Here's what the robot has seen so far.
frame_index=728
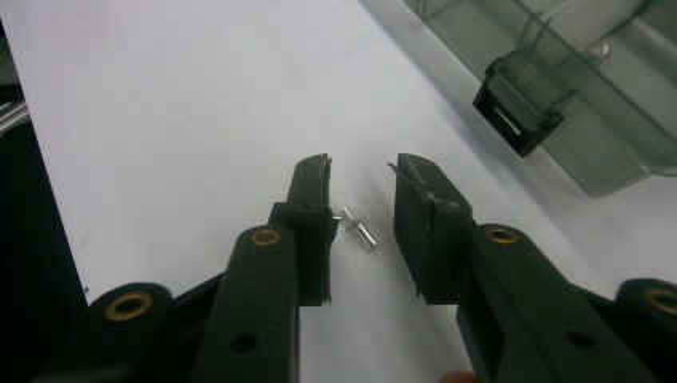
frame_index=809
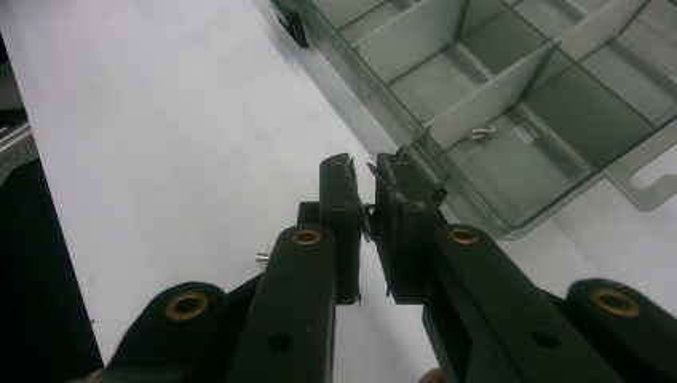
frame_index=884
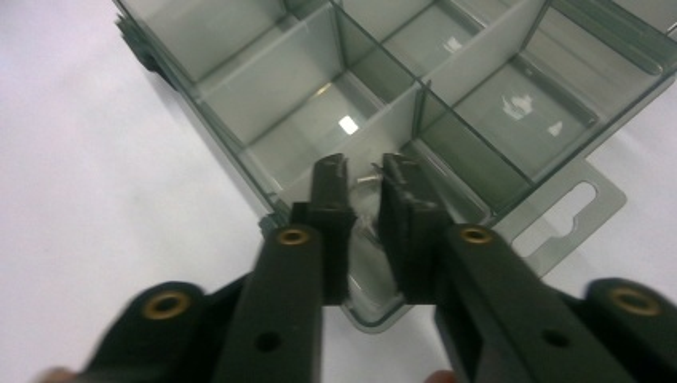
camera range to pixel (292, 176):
15.7 cm.
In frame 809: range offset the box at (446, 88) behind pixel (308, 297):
12.2 cm.
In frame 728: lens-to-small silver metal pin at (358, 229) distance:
12.3 cm.
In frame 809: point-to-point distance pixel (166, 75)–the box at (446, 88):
16.4 cm.
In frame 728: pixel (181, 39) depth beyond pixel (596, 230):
5.2 cm.
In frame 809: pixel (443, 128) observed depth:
14.1 cm.
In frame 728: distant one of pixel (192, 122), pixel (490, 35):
Pixel (192, 122).
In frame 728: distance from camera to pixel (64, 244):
14.8 cm.
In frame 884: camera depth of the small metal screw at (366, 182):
14.5 cm.
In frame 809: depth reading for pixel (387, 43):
15.6 cm.
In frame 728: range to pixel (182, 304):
6.8 cm.
